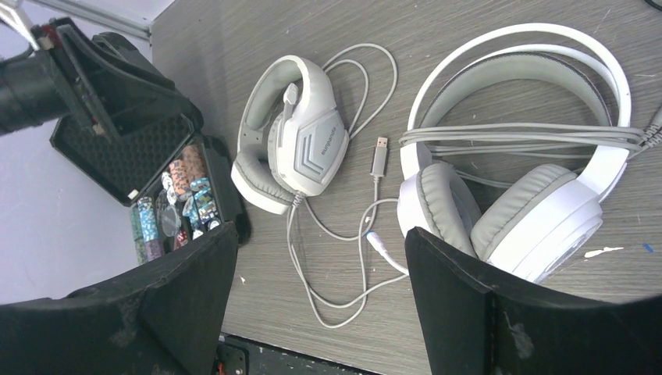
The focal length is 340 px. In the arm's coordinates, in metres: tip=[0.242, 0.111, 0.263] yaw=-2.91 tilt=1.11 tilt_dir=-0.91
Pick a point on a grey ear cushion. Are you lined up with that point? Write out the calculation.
Grey ear cushion: pixel (550, 176)
Going straight down, the gripper lands at: (448, 224)
Error right in the picture: about 0.069 m
Error up in the picture: about 0.035 m
Picture right, in the arm's axes = (cos(yaw), sin(yaw)) = (cos(-2.91), sin(-2.91)) = (-0.973, -0.230)
Picture up, in the arm's axes = (-sin(yaw), cos(yaw)) = (0.230, -0.973)
Move = error right * picture right + error up * picture up = 0.069 * (-0.973, -0.230) + 0.035 * (0.230, -0.973) = (-0.059, -0.050) m
Target = tip + move = (0.242, 0.111) + (-0.059, -0.050) = (0.183, 0.061) m
Distance to move = sqrt((-0.059)^2 + (-0.050)^2) = 0.077 m
Lined up (within 0.02 m)? 0.077 >= 0.02, so no
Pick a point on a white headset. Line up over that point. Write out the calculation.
White headset: pixel (283, 167)
Going straight down, the gripper lands at: (448, 224)
Error right in the picture: about -0.183 m
Error up in the picture: about 0.063 m
Picture right, in the arm's axes = (cos(yaw), sin(yaw)) = (cos(-2.91), sin(-2.91)) = (-0.973, -0.230)
Picture up, in the arm's axes = (-sin(yaw), cos(yaw)) = (0.230, -0.973)
Move = error right * picture right + error up * picture up = -0.183 * (-0.973, -0.230) + 0.063 * (0.230, -0.973) = (0.193, -0.019) m
Target = tip + move = (0.242, 0.111) + (0.193, -0.019) = (0.435, 0.092) m
Distance to move = sqrt(0.193^2 + (-0.019)^2) = 0.194 m
Lined up before moving (within 0.02 m)? 0.194 >= 0.02, so no
